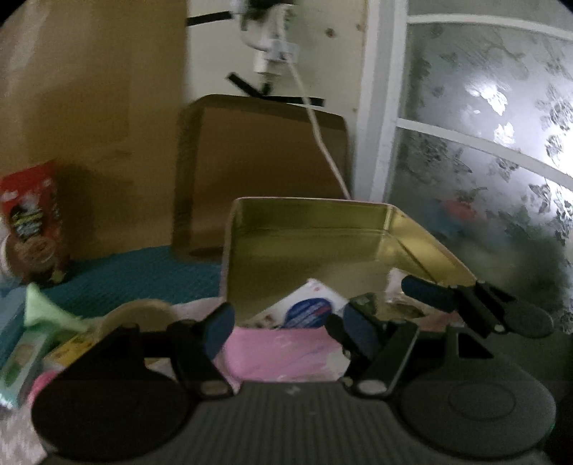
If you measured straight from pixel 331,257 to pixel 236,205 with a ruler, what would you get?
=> 16.6 cm
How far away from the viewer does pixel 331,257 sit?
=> 41.1 cm
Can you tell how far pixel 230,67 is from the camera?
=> 37.9 cm
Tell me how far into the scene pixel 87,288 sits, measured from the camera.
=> 28.5 cm
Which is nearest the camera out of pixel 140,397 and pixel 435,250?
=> pixel 140,397
